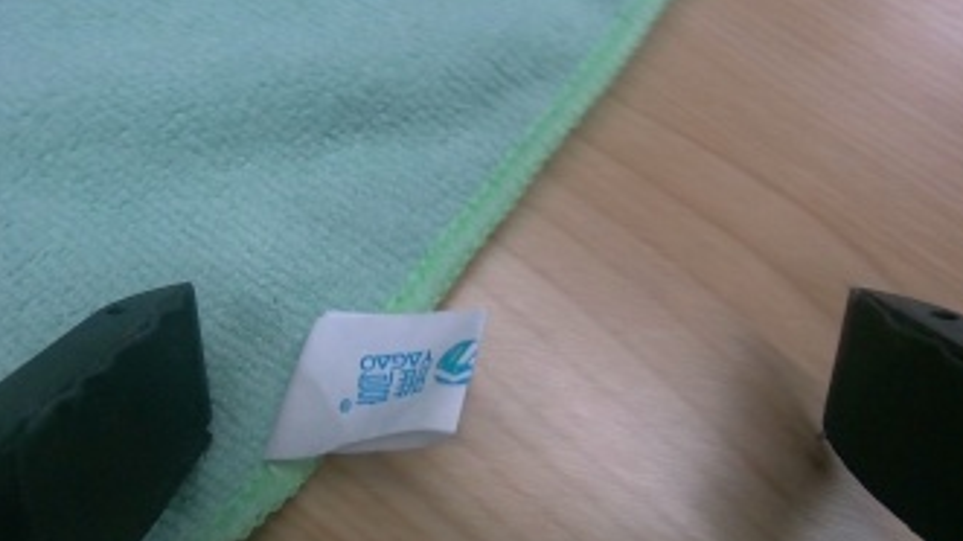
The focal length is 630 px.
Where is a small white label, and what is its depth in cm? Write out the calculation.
Pixel: (388, 365)
Edge pixels: (292, 385), (466, 385)
Span in pixels = 466 - 292 = 174 px
Actual span ≈ 2.7 cm
Distance from the camera = focal length · actual span / span in pixels = 630 · 2.7 / 174 = 9.8 cm
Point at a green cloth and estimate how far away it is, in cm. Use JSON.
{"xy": [251, 109], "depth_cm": 11.6}
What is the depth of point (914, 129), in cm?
12.3
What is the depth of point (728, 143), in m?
0.120
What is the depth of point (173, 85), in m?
0.117
